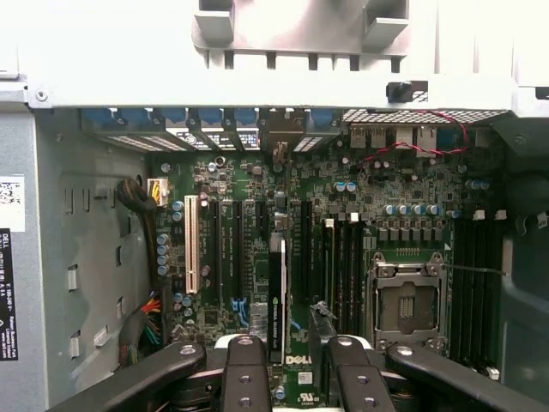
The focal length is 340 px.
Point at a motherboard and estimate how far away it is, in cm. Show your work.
Location: (346, 225)
Endpoints: (167, 278), (454, 257)
Apparent size = √((454 - 167)² + (278 - 257)²) = 288 px
Physical size ≈ 26.7 cm
Depth = focal length · physical size / apparent size = 340 · 26.7 / 288 = 31.5 cm
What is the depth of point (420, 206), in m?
0.31
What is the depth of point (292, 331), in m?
0.31
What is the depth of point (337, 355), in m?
0.10
